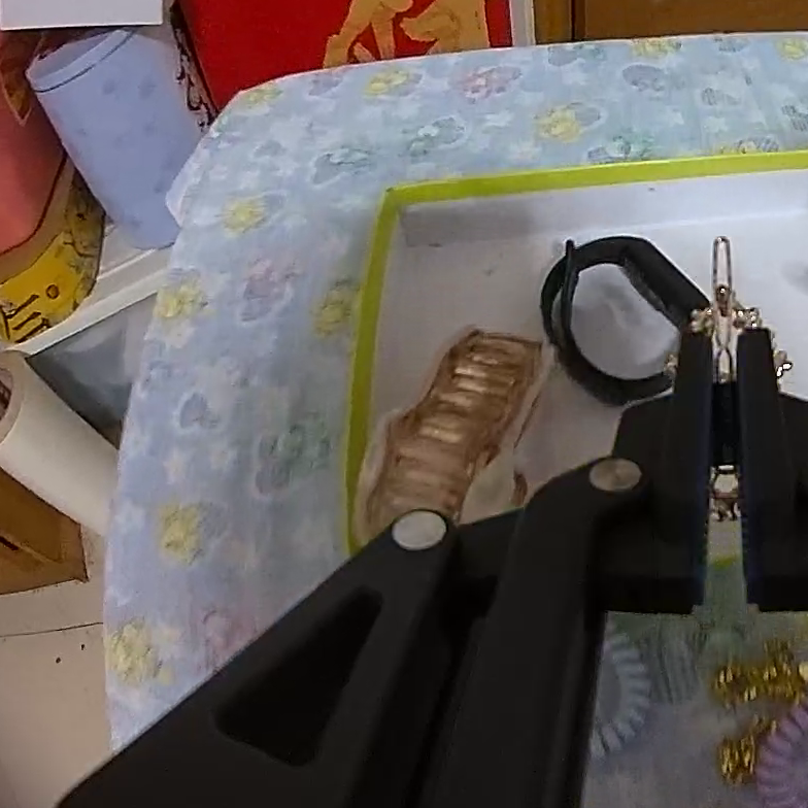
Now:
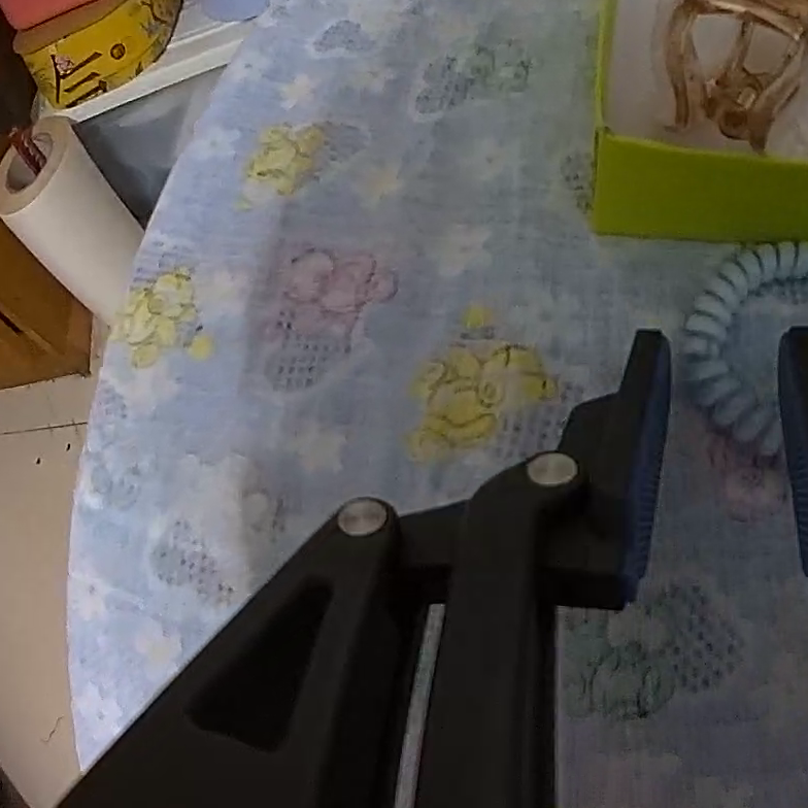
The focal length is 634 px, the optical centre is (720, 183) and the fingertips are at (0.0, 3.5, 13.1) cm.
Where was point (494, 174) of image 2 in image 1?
[313, 551]
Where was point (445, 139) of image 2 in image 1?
[279, 518]
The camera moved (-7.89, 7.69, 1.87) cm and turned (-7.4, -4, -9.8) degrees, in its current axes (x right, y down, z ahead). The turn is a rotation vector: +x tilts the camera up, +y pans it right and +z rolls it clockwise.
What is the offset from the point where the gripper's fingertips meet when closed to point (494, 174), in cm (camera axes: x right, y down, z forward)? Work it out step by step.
Same point in image 1: (313, 551)
Lens distortion: too large to triangulate
Depth ≈ 15.1 cm
Right of the camera ≈ -5.6 cm
Down from the camera ≈ -0.2 cm
Offset = (right, down, depth) - fingertips = (-5.6, -0.2, 15.1) - (0.0, 3.5, 13.1) = (-5.6, -3.7, 2.0) cm
Is that point where the fingertips would close? no
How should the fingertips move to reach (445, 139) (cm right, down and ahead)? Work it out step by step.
Same point in image 1: (279, 518)
Lens distortion: too large to triangulate
Depth ≈ 15.5 cm
Right of the camera ≈ -7.2 cm
Down from the camera ≈ -1.2 cm
Offset = (right, down, depth) - fingertips = (-7.2, -1.2, 15.5) - (0.0, 3.5, 13.1) = (-7.2, -4.7, 2.4) cm
Is that point where the fingertips would close? no
